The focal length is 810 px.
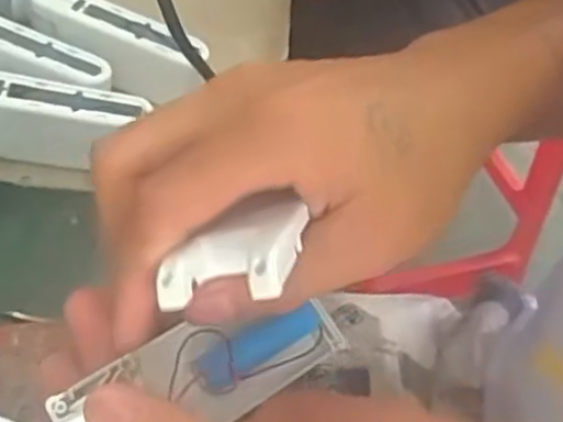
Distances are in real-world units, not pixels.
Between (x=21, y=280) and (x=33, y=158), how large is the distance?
0.233ft

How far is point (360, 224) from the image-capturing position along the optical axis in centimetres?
26.3

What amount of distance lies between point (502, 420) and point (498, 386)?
0.023 meters

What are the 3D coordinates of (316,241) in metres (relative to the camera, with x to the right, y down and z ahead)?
(0.011, 0.010, 0.261)

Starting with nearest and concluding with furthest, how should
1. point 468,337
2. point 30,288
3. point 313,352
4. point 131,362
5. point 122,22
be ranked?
point 131,362
point 313,352
point 30,288
point 122,22
point 468,337

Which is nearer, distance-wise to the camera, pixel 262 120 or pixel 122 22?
pixel 262 120

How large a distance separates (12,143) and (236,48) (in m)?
0.152

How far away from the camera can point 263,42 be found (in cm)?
49.1

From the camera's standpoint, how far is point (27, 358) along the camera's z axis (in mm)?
306

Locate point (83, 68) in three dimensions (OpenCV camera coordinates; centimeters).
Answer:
(-10.2, -7.3, 40.9)

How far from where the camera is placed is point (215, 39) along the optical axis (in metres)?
0.488

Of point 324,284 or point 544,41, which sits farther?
point 544,41

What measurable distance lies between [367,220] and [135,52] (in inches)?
8.23

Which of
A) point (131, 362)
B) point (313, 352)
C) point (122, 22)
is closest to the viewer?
point (131, 362)

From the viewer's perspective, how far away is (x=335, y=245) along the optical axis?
26.2cm

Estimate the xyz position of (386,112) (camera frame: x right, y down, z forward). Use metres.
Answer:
(0.033, -0.031, 0.259)

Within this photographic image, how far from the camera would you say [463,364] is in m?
0.516

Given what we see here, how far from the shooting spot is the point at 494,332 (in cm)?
51.5

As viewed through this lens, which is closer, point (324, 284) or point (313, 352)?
point (324, 284)

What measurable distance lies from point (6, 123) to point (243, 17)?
0.589 feet

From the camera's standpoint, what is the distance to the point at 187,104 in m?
0.261

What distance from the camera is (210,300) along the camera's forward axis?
26.2cm

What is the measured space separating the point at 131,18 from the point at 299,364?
0.742ft
